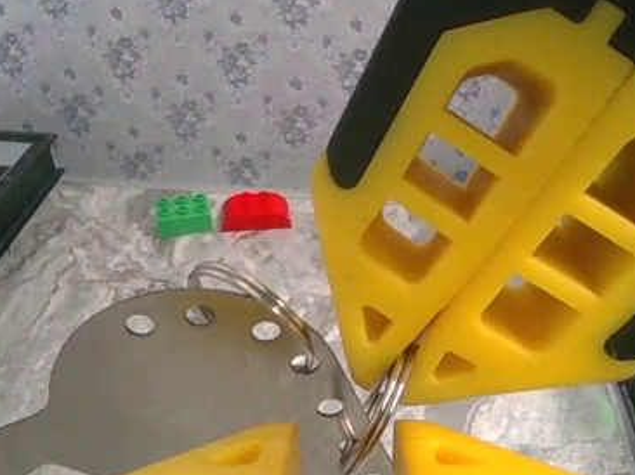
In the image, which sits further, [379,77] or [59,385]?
[59,385]

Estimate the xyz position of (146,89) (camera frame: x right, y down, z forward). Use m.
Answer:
(-0.175, -0.153, 0.697)

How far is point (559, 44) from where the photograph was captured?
0.239 feet

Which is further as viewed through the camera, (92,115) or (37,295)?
(92,115)

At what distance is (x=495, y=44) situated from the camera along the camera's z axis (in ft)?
0.25

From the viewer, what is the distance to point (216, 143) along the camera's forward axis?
28.65 inches

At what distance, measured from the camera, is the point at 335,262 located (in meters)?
0.10

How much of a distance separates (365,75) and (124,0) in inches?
24.62

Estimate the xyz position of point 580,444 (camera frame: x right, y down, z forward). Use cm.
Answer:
(17.1, 13.5, 44.5)

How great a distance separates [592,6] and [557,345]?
0.146ft

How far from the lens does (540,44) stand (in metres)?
0.07

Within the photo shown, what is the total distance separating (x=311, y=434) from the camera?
0.44m

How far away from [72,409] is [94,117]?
36.9cm

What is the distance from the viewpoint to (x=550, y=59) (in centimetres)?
7.4

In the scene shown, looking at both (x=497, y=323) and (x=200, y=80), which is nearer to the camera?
(x=497, y=323)

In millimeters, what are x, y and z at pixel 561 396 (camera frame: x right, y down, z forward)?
(170, 110, 475)

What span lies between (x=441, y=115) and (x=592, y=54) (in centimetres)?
1.9

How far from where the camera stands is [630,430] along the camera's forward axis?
452 millimetres

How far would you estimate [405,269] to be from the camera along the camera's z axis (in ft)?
0.32

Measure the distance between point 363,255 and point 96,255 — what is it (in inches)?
20.82

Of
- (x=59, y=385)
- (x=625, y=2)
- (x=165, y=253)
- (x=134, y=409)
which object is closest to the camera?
(x=625, y=2)

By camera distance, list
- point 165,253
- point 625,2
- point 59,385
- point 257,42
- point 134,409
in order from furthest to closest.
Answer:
point 257,42 → point 165,253 → point 59,385 → point 134,409 → point 625,2

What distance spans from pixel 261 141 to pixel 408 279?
2.103 feet
